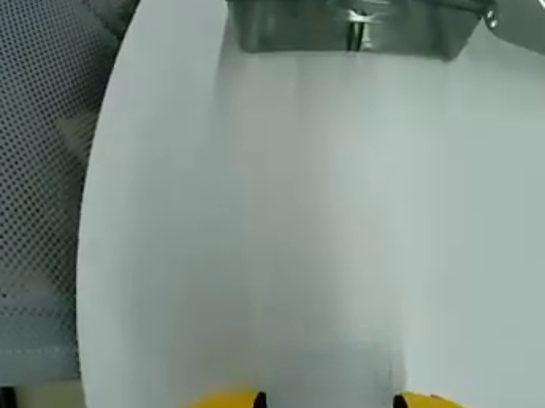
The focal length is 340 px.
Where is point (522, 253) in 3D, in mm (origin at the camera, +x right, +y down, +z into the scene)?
(107, 19, 115)

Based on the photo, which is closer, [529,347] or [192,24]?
[529,347]

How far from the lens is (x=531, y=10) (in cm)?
12.5

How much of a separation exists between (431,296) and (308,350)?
53mm

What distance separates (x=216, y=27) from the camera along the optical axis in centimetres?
16.8

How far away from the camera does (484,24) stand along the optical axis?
152mm

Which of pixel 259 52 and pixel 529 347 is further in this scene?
pixel 259 52

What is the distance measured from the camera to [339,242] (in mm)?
127

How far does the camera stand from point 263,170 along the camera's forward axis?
5.51 inches

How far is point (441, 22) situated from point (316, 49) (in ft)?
0.201

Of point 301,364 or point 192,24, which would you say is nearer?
point 301,364

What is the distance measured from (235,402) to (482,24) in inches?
8.96

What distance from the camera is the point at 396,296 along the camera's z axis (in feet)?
0.389

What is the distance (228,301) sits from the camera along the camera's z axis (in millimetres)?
127

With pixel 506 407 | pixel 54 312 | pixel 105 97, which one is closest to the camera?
pixel 506 407

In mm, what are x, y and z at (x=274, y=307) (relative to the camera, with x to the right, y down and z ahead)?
(0, 39, 124)

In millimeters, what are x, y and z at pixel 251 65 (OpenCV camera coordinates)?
(-13, -69, 157)

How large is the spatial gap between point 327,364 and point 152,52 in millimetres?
181

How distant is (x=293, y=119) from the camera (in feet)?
0.475

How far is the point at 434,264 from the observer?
120 mm

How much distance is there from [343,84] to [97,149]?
126mm

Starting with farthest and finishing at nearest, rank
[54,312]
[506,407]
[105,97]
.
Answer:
[105,97], [54,312], [506,407]

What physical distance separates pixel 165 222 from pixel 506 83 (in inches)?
7.20
